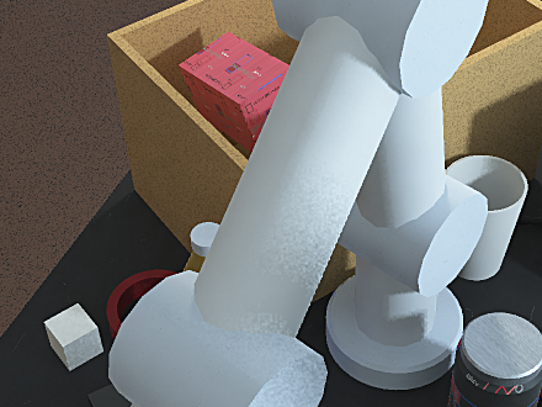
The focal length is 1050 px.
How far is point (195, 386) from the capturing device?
0.662 meters

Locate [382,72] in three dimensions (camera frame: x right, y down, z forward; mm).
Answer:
(73, -86, 696)

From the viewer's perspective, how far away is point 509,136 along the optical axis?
1.125m

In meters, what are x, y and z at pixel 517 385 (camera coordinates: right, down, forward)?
(0.206, 0.152, 0.882)

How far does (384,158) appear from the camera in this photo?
0.810 m

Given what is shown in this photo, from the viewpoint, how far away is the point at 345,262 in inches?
42.60

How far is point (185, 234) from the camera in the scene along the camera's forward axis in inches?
44.55

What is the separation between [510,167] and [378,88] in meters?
0.406

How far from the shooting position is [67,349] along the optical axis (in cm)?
101.7

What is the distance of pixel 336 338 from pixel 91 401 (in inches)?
9.48

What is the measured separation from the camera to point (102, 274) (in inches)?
44.41

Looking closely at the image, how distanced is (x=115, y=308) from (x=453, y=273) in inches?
13.66

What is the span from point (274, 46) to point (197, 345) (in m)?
0.598

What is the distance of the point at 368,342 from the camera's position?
39.71 inches

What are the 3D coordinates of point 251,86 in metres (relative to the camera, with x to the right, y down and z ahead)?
(-0.018, -0.112, 1.006)

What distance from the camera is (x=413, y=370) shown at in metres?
0.987
